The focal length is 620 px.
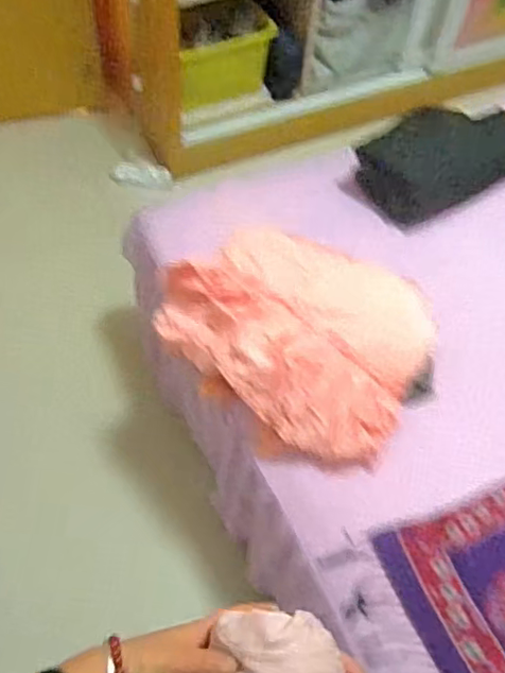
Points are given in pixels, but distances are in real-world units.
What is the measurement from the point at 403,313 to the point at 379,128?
1.801 feet

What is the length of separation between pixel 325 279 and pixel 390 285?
10.6 cm

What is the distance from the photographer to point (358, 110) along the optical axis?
2.666 metres

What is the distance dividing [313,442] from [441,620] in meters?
0.318

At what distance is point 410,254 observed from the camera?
1502mm

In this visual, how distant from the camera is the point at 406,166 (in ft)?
4.747

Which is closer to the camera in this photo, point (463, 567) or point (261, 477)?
point (463, 567)

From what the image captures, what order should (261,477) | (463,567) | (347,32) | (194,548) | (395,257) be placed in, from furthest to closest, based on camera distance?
(347,32)
(194,548)
(395,257)
(261,477)
(463,567)

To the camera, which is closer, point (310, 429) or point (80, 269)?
point (310, 429)

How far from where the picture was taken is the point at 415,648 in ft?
2.842

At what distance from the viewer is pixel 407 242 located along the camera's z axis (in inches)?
59.26

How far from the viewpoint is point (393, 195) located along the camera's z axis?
146.1 cm

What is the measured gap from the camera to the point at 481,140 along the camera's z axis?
148.5 centimetres

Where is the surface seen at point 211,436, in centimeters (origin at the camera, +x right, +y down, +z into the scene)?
(-9.0, 22.0, 129.5)

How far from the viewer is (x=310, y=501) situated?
3.239 ft

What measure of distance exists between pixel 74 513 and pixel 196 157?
1.420m

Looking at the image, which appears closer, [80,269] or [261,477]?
[261,477]

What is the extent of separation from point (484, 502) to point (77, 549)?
4.794 ft

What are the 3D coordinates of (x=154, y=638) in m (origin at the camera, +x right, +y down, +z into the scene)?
(-0.080, 0.250, 0.471)

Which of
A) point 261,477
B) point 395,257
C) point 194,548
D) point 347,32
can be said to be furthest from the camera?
point 347,32

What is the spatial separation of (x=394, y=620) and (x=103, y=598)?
1311 mm

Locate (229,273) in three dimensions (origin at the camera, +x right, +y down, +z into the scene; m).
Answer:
(-0.045, -0.101, 1.099)

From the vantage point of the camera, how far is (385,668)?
0.850 m
